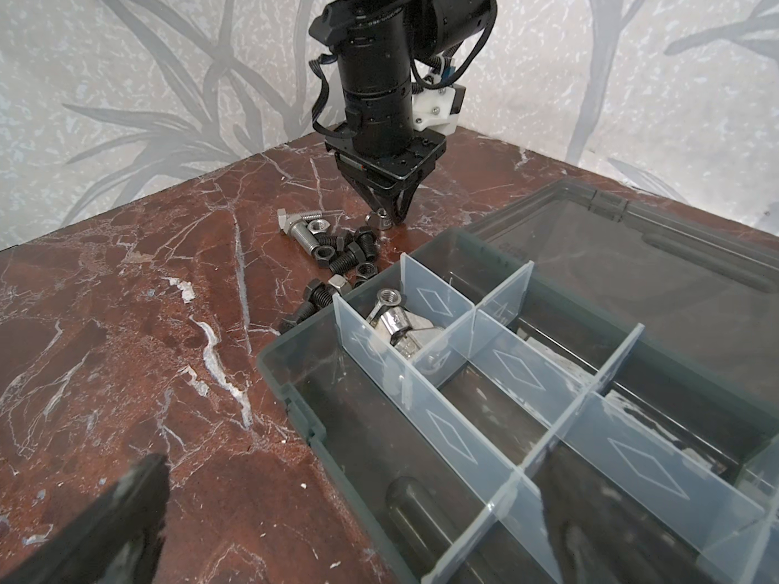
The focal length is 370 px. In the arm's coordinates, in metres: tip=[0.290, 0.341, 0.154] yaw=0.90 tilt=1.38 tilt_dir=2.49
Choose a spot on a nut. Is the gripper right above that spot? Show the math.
Nut: at (339, 282)
Going straight down, the gripper lands: below the picture
Error right in the picture ≈ -0.016 m
Error up in the picture ≈ 0.202 m
Picture right, in the arm's axes = (cos(yaw), sin(yaw)) = (cos(0.90), sin(0.90)) = (0.622, 0.783)
Picture up, in the arm's axes = (-sin(yaw), cos(yaw)) = (-0.783, 0.622)
Move = error right * picture right + error up * picture up = -0.016 * (0.622, 0.783) + 0.202 * (-0.783, 0.622) = (-0.168, 0.113) m
New position = tip + move = (0.290, 0.341) + (-0.168, 0.113) = (0.122, 0.454) m
Distance to move = sqrt((-0.168)^2 + 0.113^2) = 0.202 m
Lined up (within 0.02 m)? 0.202 >= 0.02, so no
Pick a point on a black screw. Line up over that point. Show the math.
Black screw: at (365, 236)
Going straight down, the gripper lands: below the picture
Error right in the picture ≈ 0.009 m
Error up in the picture ≈ 0.269 m
Picture right, in the arm's axes = (cos(yaw), sin(yaw)) = (cos(0.90), sin(0.90)) = (0.622, 0.783)
Picture up, in the arm's axes = (-sin(yaw), cos(yaw)) = (-0.783, 0.622)
Move = error right * picture right + error up * picture up = 0.009 * (0.622, 0.783) + 0.269 * (-0.783, 0.622) = (-0.205, 0.174) m
New position = tip + move = (0.290, 0.341) + (-0.205, 0.174) = (0.085, 0.515) m
Distance to move = sqrt((-0.205)^2 + 0.174^2) = 0.269 m
Lined up to begin with (within 0.02 m)? 0.269 >= 0.02, so no
